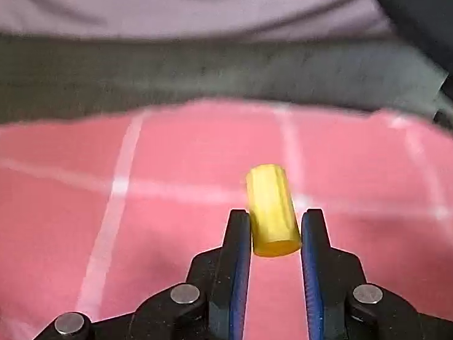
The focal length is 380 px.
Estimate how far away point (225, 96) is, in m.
1.179
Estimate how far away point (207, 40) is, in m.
0.964
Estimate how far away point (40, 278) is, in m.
0.139
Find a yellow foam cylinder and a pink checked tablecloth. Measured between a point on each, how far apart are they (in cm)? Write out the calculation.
Yellow foam cylinder: at (271, 219), depth ≈ 11.5 cm
Pink checked tablecloth: at (147, 203), depth ≈ 19.5 cm
Gap in the image plane ≈ 6.9 cm
Depth gap = 19.5 − 11.5 = 8.0 cm
Total distance = √(gap in the image plane² + depth gap²) = √(6.9² + 8.0²) = 10.6 cm
